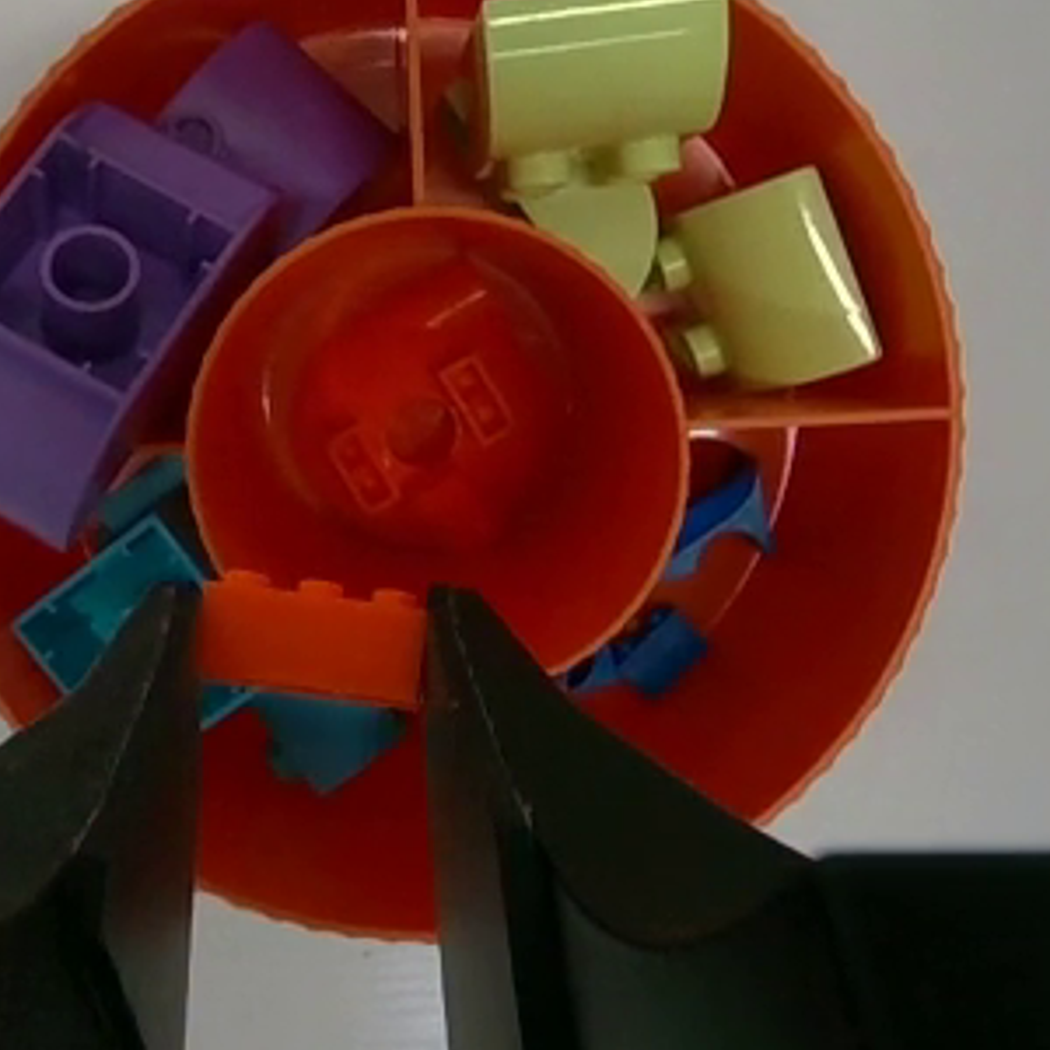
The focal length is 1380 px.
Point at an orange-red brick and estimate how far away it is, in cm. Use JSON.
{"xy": [309, 642], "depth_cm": 13.7}
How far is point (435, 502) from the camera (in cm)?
23.8
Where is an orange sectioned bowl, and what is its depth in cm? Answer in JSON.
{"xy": [859, 600], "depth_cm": 21.1}
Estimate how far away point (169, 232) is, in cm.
19.2
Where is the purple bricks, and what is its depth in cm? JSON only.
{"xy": [75, 320], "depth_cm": 18.3}
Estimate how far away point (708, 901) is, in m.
0.040
